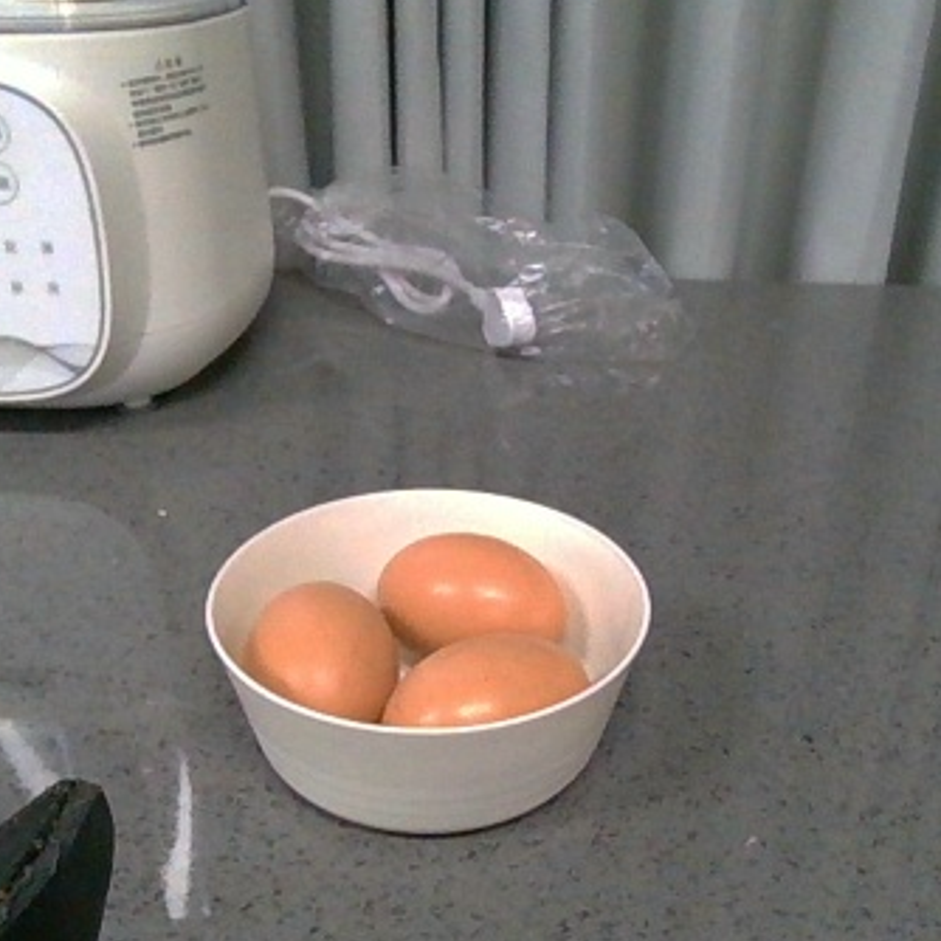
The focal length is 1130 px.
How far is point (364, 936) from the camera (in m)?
0.260
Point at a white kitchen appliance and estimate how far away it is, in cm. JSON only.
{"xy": [4, 153], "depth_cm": 42.3}
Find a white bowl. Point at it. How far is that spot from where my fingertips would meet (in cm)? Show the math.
Where the fingertips would meet: at (541, 813), depth ~ 10.0 cm
White bowl: at (367, 773), depth ~ 26.6 cm
Ahead = object depth - fingertip depth = 26.6 - 10.0 = 16.6 cm
Right of the fingertips ~ -2.8 cm
Down from the fingertips ~ 2.8 cm
Distance = sqrt(ahead**2 + right**2 + down**2) = sqrt(16.6**2 + (-2.8)**2 + 2.8**2) = 17.1 cm
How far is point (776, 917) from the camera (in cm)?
26.6
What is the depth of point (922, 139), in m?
0.685
